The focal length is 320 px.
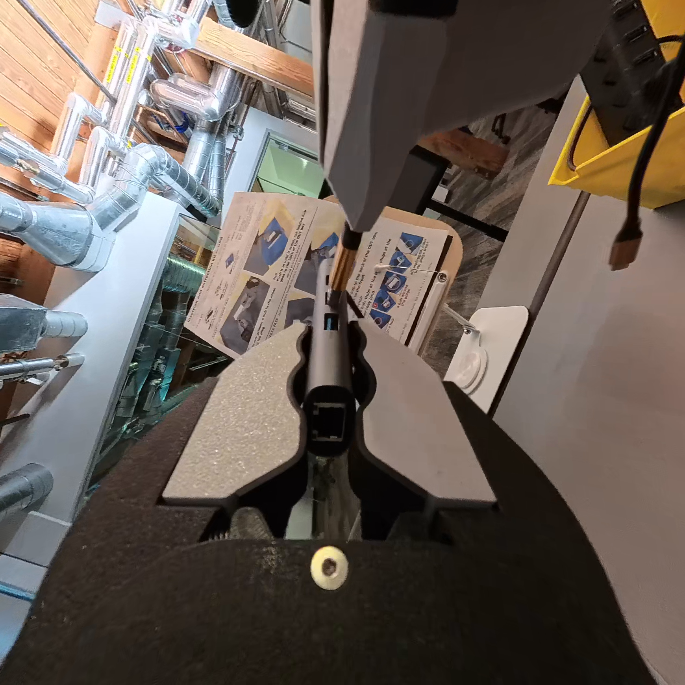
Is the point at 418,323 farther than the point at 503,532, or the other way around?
the point at 418,323

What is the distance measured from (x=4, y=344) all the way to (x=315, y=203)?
8.187 feet

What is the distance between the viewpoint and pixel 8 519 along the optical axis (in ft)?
8.269

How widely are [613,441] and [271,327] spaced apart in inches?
16.43

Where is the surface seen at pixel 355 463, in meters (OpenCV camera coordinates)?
(0.003, 0.029, 0.077)

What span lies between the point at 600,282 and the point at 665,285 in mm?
70

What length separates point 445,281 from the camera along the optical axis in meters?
0.411

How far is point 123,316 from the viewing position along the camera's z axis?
2612mm

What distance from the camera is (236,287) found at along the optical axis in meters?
0.543

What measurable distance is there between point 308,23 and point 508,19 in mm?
6058

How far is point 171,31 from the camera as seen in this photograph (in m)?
2.259

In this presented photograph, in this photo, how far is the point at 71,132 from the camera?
7.105ft

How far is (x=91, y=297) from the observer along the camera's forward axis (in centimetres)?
258.2

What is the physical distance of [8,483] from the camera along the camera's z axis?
7.716 feet

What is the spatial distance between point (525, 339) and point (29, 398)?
11.915 feet

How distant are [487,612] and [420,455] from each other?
30 mm

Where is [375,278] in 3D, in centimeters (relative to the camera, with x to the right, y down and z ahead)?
(4.7, -9.1, 45.4)

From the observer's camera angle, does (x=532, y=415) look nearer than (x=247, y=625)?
No

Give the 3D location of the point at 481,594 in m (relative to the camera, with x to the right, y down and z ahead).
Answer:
(0.020, 0.037, 0.047)

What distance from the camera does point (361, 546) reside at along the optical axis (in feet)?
0.170

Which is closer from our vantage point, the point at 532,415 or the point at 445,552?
the point at 445,552
